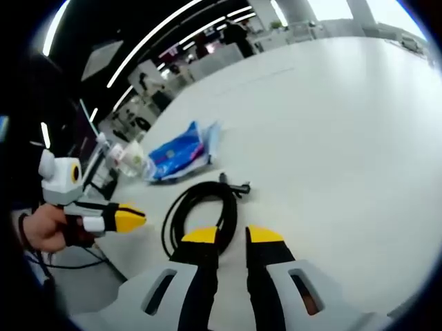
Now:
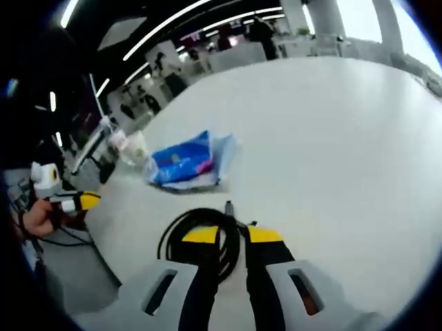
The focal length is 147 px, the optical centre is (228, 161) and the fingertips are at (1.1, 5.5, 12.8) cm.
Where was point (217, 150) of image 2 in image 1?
[206, 136]
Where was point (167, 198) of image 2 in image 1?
[167, 189]
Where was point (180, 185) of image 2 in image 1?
[177, 174]
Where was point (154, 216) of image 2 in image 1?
[157, 209]
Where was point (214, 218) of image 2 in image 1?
[210, 190]
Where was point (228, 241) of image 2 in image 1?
[225, 211]
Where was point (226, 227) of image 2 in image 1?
[223, 196]
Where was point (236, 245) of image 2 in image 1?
[233, 214]
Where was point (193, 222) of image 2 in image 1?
[191, 200]
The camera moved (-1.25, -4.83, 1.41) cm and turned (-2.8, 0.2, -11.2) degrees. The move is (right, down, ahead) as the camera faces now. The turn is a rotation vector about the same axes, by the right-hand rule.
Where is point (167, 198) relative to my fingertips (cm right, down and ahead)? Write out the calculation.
Match in image 1: (167, 189)
Lens distortion: small
With the camera's turn undone = (167, 189) rotated by (2.8, -0.2, 11.2) degrees = (163, 169)
Disparity in y = 169 − 198 = -29 px
Pixels from centre = 169 − 161 = 8 px
Depth = (focal length × move down − pixels from centre × move ahead) / disparity = (147 × (-4.83) − 8 × 1.41) / (-29) = (-710.01 − 11.28) / (-29) = -721.29 / (-29) = 24.9 cm
Right of the camera ≈ -11.3 cm
Down from the camera ≈ 6.8 cm
From the fingertips = (right, down, depth) − fingertips = (-11.3, 6.8, 24.9) − (1.1, 5.5, 12.8) = (-12.4, 1.3, 12.1) cm
Is that point where the fingertips would close? no
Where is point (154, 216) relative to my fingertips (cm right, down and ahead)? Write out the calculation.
Match in image 1: (157, 209)
Lens distortion: too large to triangulate
Depth ≈ 22.2 cm
Right of the camera ≈ -13.1 cm
Down from the camera ≈ 9.8 cm
From the fingertips = (right, down, depth) − fingertips = (-13.1, 9.8, 22.2) − (1.1, 5.5, 12.8) = (-14.2, 4.3, 9.4) cm
Is that point where the fingertips would close? no
